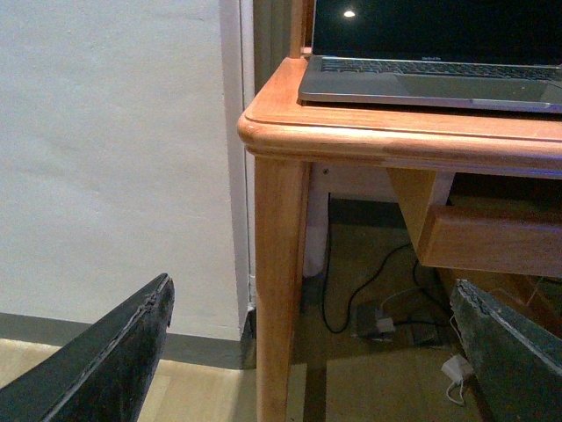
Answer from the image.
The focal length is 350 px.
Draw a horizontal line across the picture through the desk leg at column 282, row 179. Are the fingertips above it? No.
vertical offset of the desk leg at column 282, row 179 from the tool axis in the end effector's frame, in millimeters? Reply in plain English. In gripper coordinates, the vertical correction needed to align with the desk leg at column 282, row 179 is 48 mm down.
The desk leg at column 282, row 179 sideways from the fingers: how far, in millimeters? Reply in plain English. Roughly 7 mm left for the desk leg at column 282, row 179.
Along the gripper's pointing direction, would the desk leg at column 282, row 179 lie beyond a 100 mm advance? Yes.
